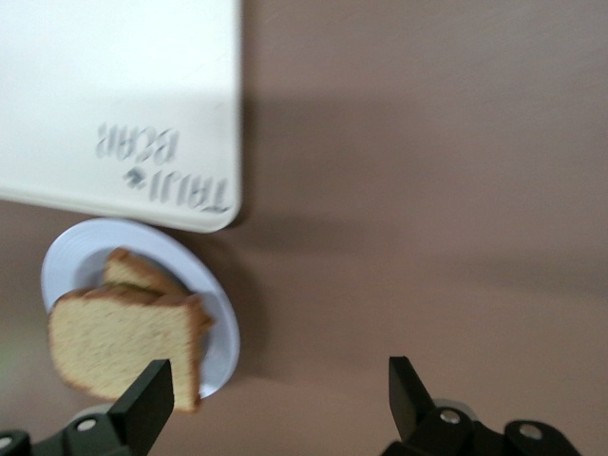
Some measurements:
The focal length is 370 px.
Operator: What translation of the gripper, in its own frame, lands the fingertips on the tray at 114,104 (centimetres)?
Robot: Travel 15.6 cm to the left, 15.1 cm up and 17.6 cm forward.
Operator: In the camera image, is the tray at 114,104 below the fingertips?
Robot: No.
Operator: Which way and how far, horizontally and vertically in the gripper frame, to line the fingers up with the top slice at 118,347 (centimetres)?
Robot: Aligning the claw with the top slice at 118,347 in the gripper's own frame takes 16.1 cm to the left and 6.9 cm down.
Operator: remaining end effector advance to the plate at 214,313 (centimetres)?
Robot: 17.7 cm in the pointing direction.
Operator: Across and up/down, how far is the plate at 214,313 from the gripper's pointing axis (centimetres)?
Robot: In the gripper's frame, pointing the fingers straight at the plate at 214,313 calls for a shift of 7.3 cm to the left and 3.9 cm down.
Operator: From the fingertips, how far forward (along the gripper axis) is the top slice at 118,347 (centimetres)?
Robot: Something like 16.7 cm.
